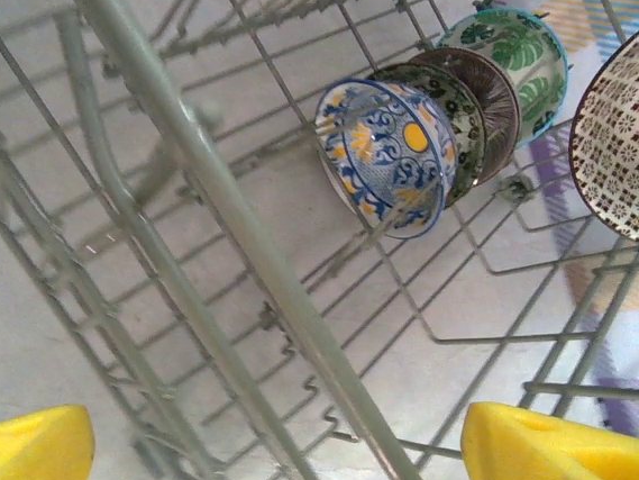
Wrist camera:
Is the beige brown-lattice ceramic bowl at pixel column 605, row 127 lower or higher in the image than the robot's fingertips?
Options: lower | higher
higher

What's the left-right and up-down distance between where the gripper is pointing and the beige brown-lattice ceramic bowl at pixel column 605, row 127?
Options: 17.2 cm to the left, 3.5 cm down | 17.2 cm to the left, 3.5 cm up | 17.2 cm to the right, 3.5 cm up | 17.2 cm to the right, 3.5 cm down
17.2 cm to the right, 3.5 cm up

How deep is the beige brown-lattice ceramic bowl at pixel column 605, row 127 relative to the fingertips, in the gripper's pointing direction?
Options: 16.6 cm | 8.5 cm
16.6 cm

